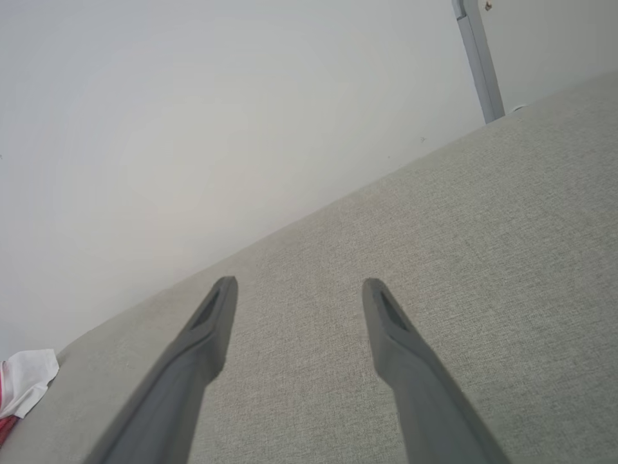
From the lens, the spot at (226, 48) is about 47.4 cm away.
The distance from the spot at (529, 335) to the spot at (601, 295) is 4.4 cm.
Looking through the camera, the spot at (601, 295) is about 17.4 cm away.
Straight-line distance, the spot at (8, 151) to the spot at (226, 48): 42.5 cm.
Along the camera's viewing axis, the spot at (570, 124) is 30.2 cm out.
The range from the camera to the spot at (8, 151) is 52.1 cm.
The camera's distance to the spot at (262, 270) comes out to 37.1 cm.
